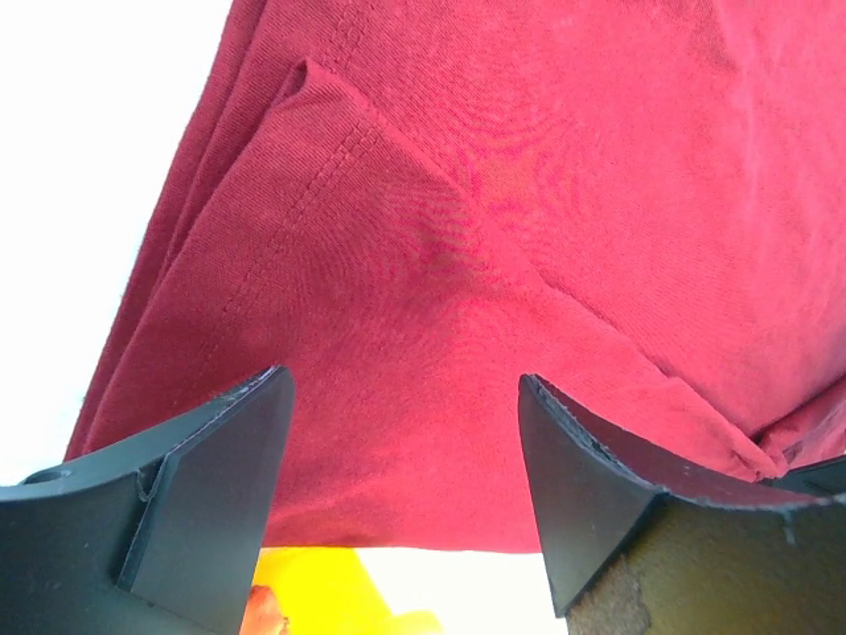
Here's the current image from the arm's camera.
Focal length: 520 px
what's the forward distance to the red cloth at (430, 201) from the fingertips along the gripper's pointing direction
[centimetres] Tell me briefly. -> Roughly 4.8 cm.
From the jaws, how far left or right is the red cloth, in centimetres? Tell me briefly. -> For the red cloth: 0.7 cm right.
